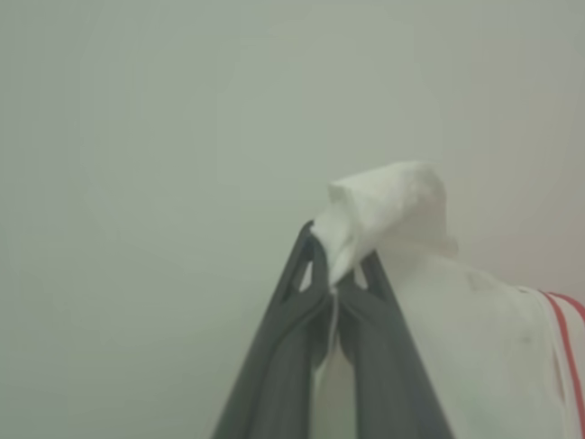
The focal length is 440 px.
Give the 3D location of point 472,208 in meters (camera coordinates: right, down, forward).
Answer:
(0.098, -0.006, 0.231)

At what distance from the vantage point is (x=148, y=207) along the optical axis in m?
0.24

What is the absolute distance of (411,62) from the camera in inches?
8.55

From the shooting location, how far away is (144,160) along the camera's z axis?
23.6 centimetres

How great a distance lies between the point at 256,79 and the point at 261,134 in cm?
2.8

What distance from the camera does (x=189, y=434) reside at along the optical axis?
0.27 m

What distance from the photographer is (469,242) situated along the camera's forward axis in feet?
0.77

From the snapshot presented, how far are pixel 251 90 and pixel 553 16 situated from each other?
0.16m

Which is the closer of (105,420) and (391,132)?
(391,132)

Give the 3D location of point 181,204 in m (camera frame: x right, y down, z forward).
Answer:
(-0.058, -0.008, 0.240)

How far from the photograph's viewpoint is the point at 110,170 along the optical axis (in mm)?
238

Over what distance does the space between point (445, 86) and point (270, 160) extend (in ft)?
0.33

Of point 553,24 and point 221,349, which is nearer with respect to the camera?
point 553,24

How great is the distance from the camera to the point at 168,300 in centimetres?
25.2

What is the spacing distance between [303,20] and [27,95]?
0.14m

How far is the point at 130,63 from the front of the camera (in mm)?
226

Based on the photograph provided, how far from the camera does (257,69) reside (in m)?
0.22

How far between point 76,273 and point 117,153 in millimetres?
69

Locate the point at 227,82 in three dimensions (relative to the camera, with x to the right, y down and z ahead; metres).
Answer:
(-0.033, -0.069, 0.225)

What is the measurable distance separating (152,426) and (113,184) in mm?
146
